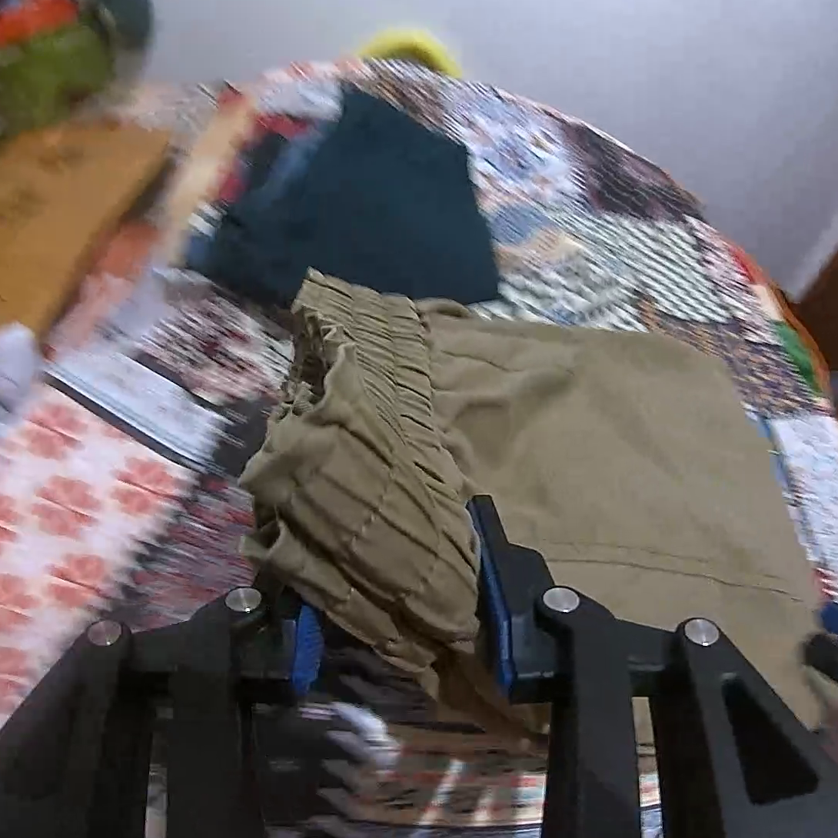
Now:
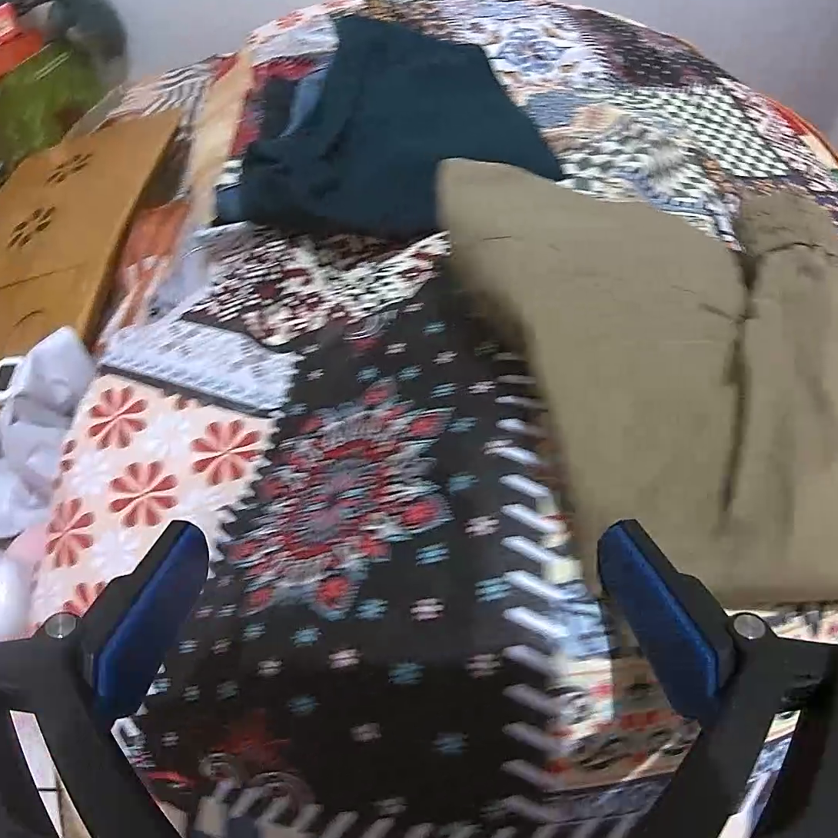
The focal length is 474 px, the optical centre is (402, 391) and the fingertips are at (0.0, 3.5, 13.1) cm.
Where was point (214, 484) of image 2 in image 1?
[127, 513]
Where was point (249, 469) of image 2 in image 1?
[159, 508]
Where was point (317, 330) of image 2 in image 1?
[243, 398]
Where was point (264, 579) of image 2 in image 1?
[158, 608]
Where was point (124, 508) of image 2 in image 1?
[45, 514]
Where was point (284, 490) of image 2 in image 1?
[188, 537]
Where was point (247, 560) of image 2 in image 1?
[145, 587]
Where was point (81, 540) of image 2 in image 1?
[0, 532]
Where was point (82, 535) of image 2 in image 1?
[3, 528]
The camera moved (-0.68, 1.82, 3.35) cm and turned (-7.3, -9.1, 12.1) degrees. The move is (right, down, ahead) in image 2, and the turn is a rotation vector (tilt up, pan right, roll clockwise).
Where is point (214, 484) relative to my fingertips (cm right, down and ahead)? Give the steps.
Match in image 1: (127, 513)
Lens distortion: too large to triangulate
Estimated depth ≈ 23.7 cm
Right of the camera ≈ -10.1 cm
Down from the camera ≈ 5.0 cm
Offset = (right, down, depth) − fingertips = (-10.1, 5.0, 23.7) − (0.0, 3.5, 13.1) = (-10.1, 1.5, 10.6) cm
Between the fingers? no
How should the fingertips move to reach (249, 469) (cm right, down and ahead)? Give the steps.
Match in image 1: (159, 508)
Lens distortion: too large to triangulate
Estimated depth ≈ 24.2 cm
Right of the camera ≈ -8.2 cm
Down from the camera ≈ 4.2 cm
Offset = (right, down, depth) − fingertips = (-8.2, 4.2, 24.2) − (0.0, 3.5, 13.1) = (-8.2, 0.7, 11.1) cm
Between the fingers? no
